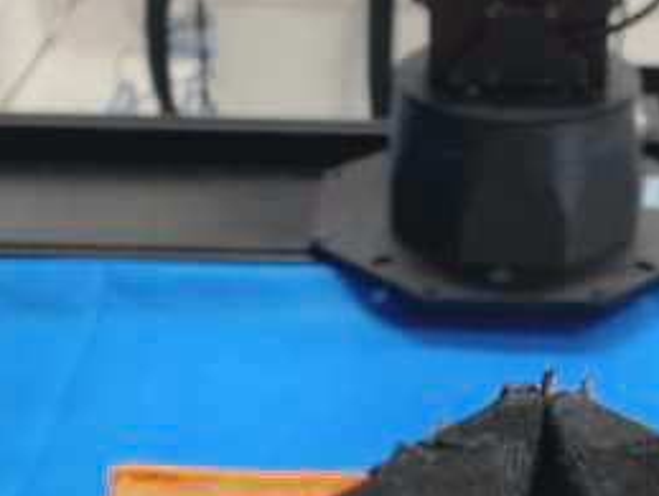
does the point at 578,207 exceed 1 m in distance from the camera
no

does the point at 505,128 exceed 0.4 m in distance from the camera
yes

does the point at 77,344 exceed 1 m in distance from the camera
no

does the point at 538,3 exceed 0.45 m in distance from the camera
yes

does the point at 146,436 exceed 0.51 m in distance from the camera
yes

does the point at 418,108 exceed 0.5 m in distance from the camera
yes

